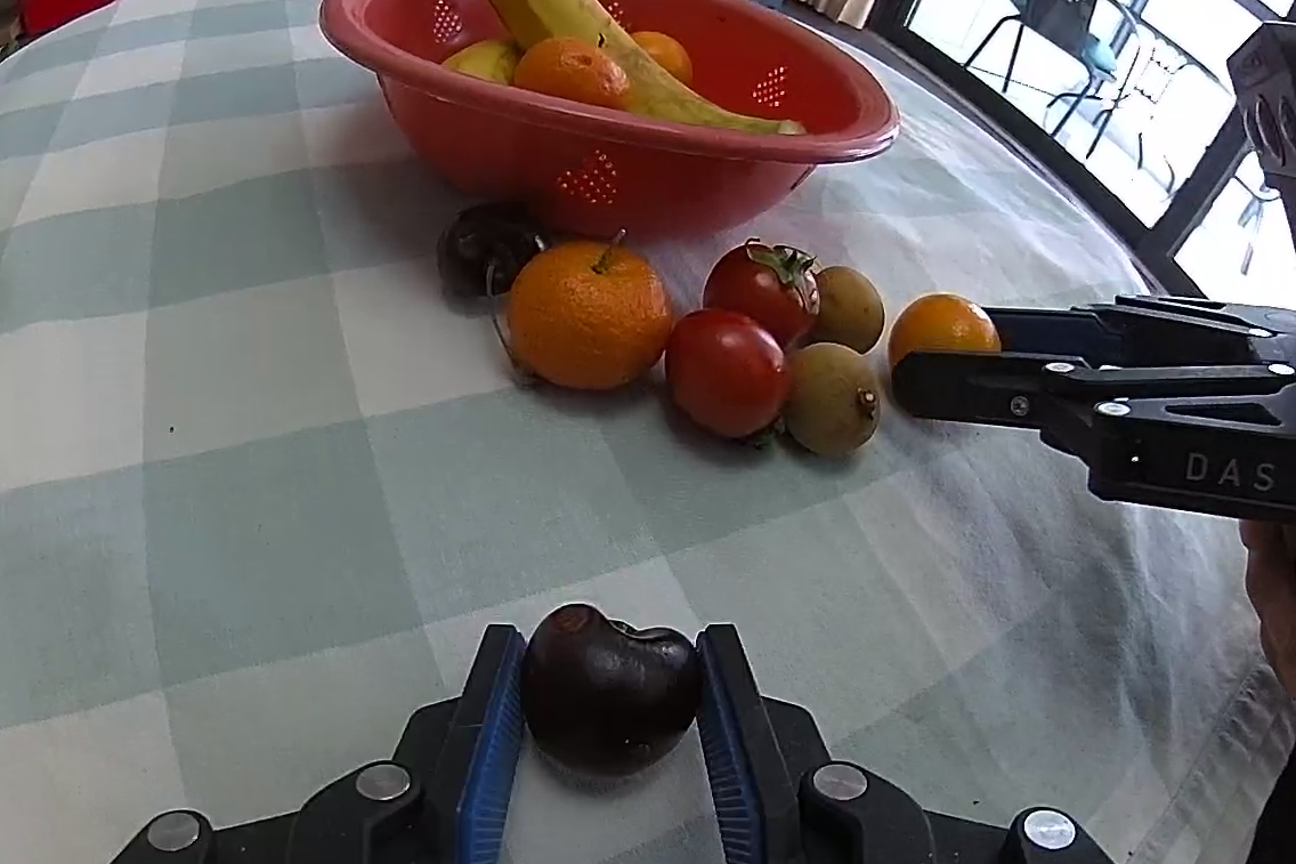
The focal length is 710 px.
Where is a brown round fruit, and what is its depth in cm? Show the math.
Location: (829, 414)
Edges: (826, 454), (839, 343)
Apparent size = √((839 − 826)² + (454 − 343)²) = 112 px
Actual size ≈ 2.9 cm
Distance from the camera = focal length × actual size / apparent size = 710 × 2.9 / 112 = 18.4 cm
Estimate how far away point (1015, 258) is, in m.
0.288
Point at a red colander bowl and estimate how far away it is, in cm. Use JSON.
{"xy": [601, 172], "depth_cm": 17.7}
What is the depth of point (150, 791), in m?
0.101
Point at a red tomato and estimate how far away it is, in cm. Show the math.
Location: (728, 368)
Edges: (666, 348), (786, 396)
Apparent size = √((786 − 666)² + (396 − 348)²) = 129 px
Actual size ≈ 3.1 cm
Distance from the camera = focal length × actual size / apparent size = 710 × 3.1 / 129 = 17.1 cm
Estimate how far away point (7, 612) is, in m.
0.110
